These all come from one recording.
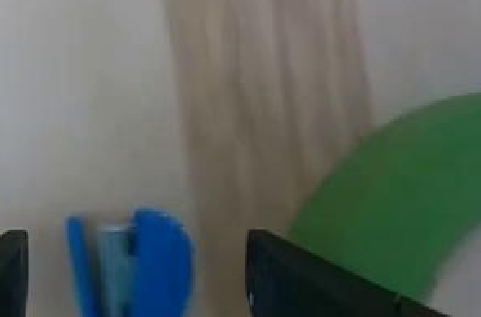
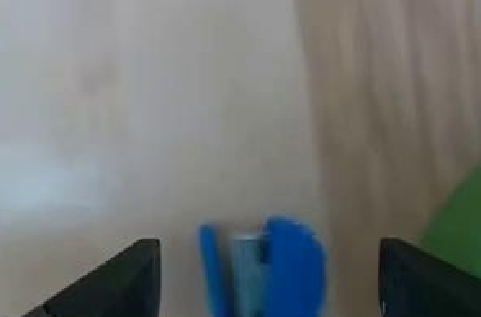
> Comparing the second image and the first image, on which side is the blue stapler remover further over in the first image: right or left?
Left
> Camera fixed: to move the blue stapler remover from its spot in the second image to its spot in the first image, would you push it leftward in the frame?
Yes
